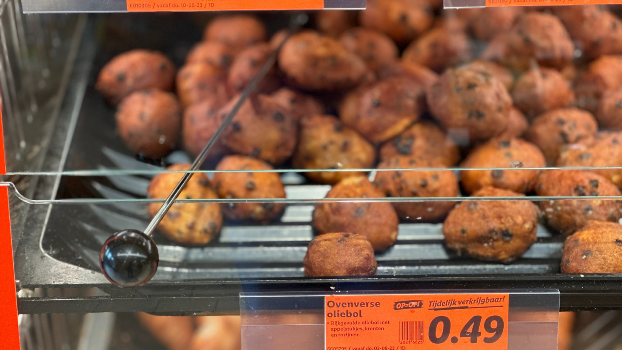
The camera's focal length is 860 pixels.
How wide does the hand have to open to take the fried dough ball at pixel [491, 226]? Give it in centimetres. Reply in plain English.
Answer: Looks like 7.7 centimetres.
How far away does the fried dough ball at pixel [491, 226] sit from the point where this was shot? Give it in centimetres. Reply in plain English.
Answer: 68.9 centimetres, roughly.
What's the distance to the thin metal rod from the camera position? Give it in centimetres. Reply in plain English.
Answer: It's about 71.4 centimetres away.
